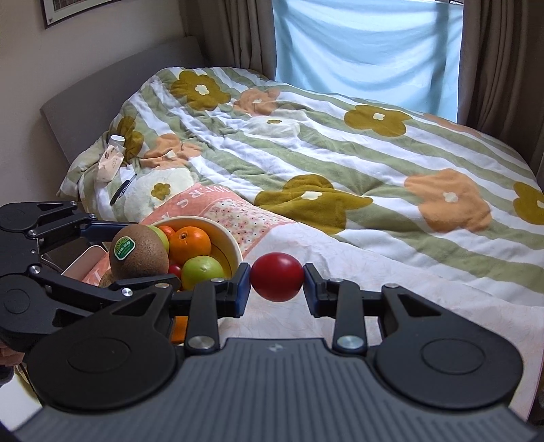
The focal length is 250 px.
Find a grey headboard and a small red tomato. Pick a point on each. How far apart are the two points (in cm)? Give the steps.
Grey headboard: pixel (101, 99), depth ≈ 97.3 cm
Small red tomato: pixel (277, 282), depth ≈ 12.9 cm
Gap in the image plane ≈ 105.6 cm
Depth gap = 97.3 − 12.9 = 84.4 cm
Distance = √(gap in the image plane² + depth gap²) = √(105.6² + 84.4²) = 135.2 cm
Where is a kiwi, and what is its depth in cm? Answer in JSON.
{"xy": [138, 251], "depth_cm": 15.9}
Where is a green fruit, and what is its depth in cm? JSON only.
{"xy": [202, 272], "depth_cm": 26.1}
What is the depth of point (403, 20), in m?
0.901
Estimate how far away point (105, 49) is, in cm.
93.5
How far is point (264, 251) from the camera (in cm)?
33.0
